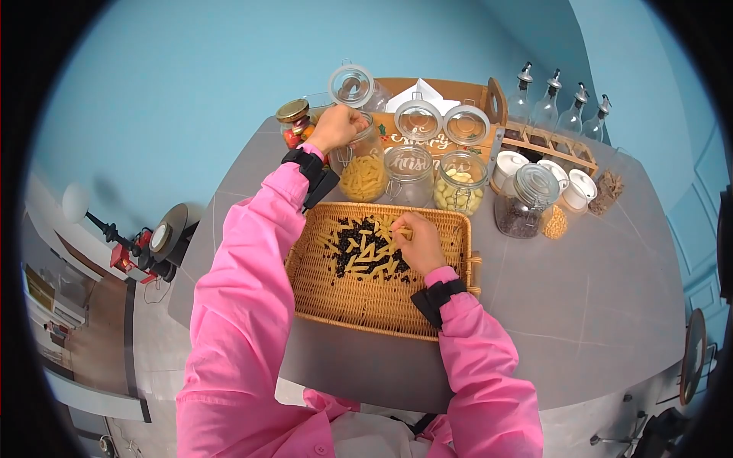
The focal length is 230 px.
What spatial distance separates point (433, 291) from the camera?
1.136ft

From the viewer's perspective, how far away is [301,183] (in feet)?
0.939

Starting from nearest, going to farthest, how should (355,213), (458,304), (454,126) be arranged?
1. (458,304)
2. (454,126)
3. (355,213)

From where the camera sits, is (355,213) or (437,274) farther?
(355,213)

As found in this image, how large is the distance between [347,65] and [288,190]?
0.994 ft

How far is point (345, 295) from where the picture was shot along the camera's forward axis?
1.461 ft

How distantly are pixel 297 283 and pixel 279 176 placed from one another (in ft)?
0.866

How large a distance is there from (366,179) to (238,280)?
0.344 meters

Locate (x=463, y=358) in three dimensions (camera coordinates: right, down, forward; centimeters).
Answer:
(11.1, 15.3, 27.2)

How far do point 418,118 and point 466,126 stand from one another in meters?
0.098

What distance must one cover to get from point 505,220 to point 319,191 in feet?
1.264

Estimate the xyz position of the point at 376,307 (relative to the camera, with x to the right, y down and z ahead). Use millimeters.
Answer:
(-9, 118, 429)

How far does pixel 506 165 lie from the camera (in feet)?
1.517

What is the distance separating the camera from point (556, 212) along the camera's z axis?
1.437 ft

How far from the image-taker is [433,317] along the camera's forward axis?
0.362m

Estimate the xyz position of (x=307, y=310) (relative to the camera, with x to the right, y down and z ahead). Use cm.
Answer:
(-14.6, 13.1, 43.6)

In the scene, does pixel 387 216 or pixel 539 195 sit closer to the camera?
pixel 539 195

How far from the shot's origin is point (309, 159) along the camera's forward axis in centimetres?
28.7

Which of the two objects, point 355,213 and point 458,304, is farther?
point 355,213

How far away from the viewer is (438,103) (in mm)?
500

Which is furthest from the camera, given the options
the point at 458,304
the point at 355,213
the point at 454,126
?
the point at 355,213

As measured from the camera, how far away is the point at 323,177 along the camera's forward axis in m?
0.334

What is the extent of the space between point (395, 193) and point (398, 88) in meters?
0.342
